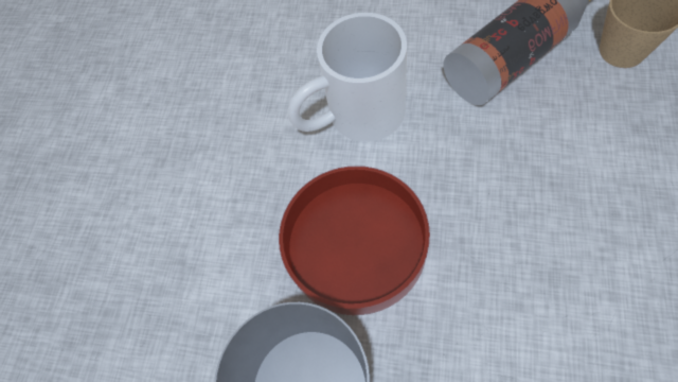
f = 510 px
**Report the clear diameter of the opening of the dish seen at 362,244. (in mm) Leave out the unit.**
111

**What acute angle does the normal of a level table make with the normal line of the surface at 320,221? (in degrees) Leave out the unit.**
0

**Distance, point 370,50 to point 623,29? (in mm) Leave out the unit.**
211

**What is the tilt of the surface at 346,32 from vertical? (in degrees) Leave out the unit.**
0

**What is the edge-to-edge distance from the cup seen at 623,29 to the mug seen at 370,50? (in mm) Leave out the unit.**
178

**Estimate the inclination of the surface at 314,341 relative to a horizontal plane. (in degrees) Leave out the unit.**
0

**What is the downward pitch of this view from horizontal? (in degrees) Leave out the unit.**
63

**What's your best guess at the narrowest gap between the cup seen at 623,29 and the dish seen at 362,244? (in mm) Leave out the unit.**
223

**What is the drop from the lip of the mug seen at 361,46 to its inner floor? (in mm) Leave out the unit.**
79

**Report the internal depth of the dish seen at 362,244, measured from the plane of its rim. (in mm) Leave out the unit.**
24

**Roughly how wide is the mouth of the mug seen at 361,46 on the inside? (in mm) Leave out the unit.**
63

